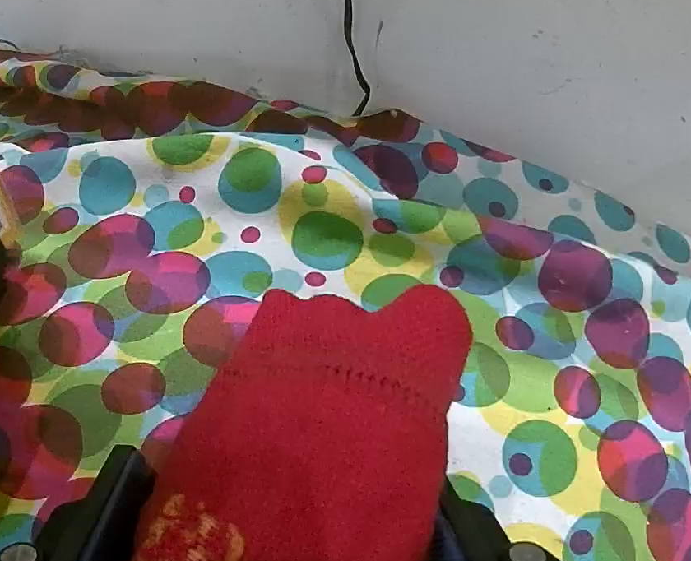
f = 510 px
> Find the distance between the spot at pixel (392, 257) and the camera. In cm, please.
17.3 cm
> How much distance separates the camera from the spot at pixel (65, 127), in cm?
22.3 cm
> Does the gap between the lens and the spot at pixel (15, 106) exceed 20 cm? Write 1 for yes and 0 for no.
1
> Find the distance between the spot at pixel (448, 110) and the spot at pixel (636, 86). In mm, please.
90 mm
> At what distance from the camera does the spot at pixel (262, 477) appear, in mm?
75 mm
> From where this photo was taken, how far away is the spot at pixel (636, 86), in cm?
18.7 cm
